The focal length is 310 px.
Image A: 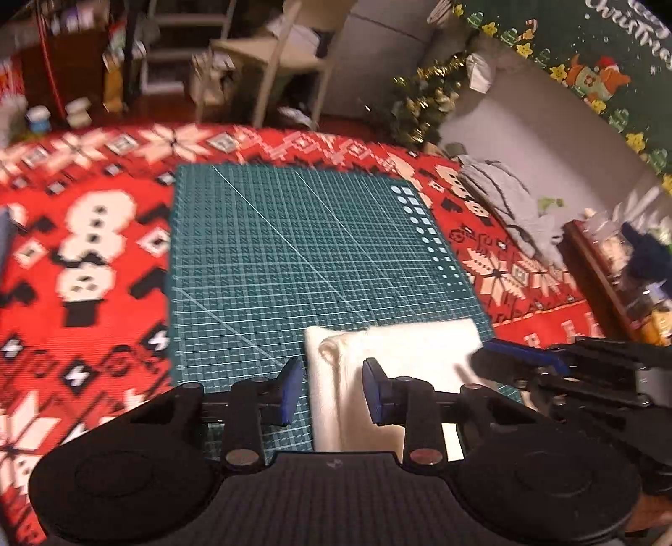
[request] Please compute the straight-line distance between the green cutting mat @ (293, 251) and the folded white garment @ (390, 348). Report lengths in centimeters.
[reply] It's about 13.1 cm.
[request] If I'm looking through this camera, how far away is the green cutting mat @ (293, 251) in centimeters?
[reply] Looks like 27.4 cm.
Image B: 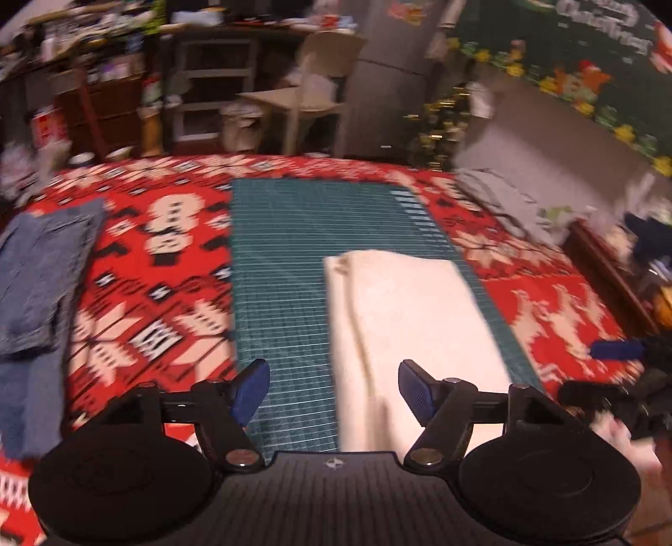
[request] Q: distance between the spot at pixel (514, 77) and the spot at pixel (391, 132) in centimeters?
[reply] Roughly 86.0 cm.
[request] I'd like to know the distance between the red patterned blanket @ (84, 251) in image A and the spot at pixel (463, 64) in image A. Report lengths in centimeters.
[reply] Just about 163.3 cm.
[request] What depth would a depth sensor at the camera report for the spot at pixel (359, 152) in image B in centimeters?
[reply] Roughly 178.9 cm from the viewpoint.
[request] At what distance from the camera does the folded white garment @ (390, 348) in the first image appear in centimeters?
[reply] It's 19.0 cm away.
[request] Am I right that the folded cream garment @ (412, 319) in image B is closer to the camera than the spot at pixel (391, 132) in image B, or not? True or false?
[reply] True
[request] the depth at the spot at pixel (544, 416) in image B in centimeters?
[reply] Close to 6.9 cm.
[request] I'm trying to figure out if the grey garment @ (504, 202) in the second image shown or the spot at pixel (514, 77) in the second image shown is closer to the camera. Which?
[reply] the grey garment @ (504, 202) in the second image shown
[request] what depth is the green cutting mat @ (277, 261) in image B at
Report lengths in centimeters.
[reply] Depth: 33.0 cm.
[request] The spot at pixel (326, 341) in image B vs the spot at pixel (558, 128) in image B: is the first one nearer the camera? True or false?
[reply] True
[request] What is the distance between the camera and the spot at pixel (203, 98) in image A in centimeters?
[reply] 100.9 cm, roughly.
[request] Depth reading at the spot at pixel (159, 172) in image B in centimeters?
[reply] The spot at pixel (159, 172) in image B sits about 41.2 cm away.
